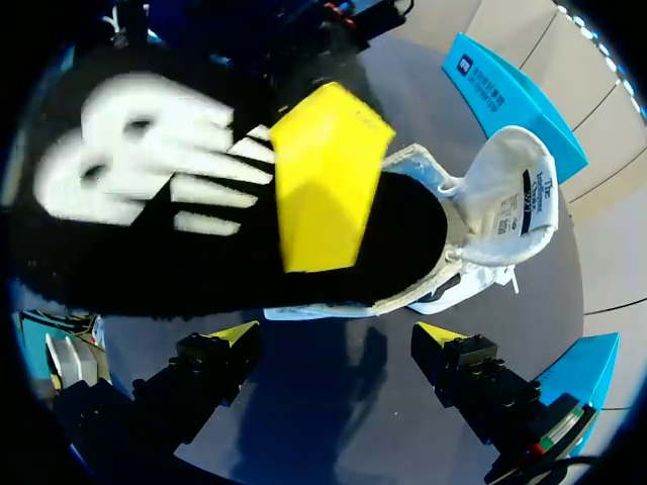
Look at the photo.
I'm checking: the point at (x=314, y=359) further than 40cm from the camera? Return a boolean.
False
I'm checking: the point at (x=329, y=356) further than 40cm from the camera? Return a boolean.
False
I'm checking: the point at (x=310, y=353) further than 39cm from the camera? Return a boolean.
False
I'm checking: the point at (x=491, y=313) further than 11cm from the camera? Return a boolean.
True
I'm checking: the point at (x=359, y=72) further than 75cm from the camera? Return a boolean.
False
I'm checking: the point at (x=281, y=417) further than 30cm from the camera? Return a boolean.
False
